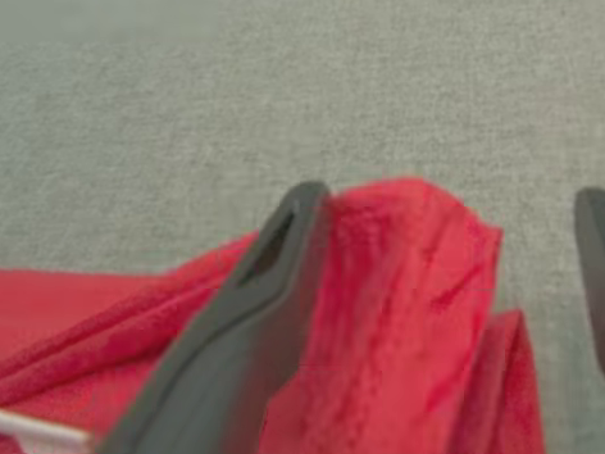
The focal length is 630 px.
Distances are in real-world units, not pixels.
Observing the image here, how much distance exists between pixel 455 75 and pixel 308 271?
0.115 meters

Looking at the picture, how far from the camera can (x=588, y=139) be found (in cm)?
15.3

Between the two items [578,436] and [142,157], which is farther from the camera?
[142,157]

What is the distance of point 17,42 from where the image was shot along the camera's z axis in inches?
11.55

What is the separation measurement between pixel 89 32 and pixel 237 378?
0.240 m

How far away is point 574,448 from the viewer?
112mm

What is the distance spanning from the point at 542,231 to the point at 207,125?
113 mm

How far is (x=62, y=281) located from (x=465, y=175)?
10.6 cm

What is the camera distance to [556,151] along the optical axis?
0.506ft

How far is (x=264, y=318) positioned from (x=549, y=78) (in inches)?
5.08

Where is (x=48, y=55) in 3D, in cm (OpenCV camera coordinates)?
(-10.0, -6.9, 27.4)

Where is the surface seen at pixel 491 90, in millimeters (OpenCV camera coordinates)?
(55, -40, 177)

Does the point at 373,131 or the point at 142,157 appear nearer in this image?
the point at 373,131

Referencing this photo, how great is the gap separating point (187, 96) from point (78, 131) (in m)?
0.037

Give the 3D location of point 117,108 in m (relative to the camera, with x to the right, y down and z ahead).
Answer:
(-0.061, -0.041, 0.230)

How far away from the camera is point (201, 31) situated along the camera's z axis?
251 millimetres

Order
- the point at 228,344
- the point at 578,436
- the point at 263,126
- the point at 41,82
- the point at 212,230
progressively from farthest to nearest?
the point at 41,82 > the point at 263,126 > the point at 212,230 > the point at 578,436 > the point at 228,344

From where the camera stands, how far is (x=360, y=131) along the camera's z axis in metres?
0.182

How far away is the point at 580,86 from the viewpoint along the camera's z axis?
0.166m

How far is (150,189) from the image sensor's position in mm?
196

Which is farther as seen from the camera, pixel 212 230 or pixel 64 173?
pixel 64 173

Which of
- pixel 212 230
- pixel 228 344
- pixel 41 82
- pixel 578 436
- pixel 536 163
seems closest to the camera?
pixel 228 344

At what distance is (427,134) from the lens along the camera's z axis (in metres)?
0.173
